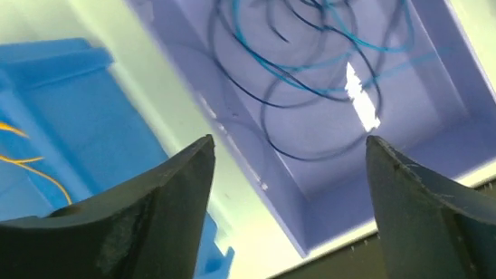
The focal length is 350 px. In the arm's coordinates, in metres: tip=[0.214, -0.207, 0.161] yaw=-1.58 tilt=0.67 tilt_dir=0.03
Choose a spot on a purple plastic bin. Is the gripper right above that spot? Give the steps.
Purple plastic bin: at (441, 115)
Going straight down, the gripper lands at: (296, 84)
Gap right in the image ≈ 0.122 m
Gap up in the image ≈ -0.027 m
Image right, in the arm's axes = (cos(yaw), sin(yaw)) = (cos(-1.58), sin(-1.58)) = (-0.009, -1.000)
Image up, in the arm's axes = (-sin(yaw), cos(yaw)) = (1.000, -0.009)
Move = gap right * image right + gap up * image up = 0.122 * (-0.009, -1.000) + (-0.027) * (1.000, -0.009) = (-0.028, -0.122) m
Goal = tip + move = (0.214, -0.207) + (-0.028, -0.122) = (0.186, -0.329) m
Length of the move = sqrt((-0.028)^2 + (-0.122)^2) = 0.125 m
Lined up (within 0.02 m)? 0.125 >= 0.02, so no
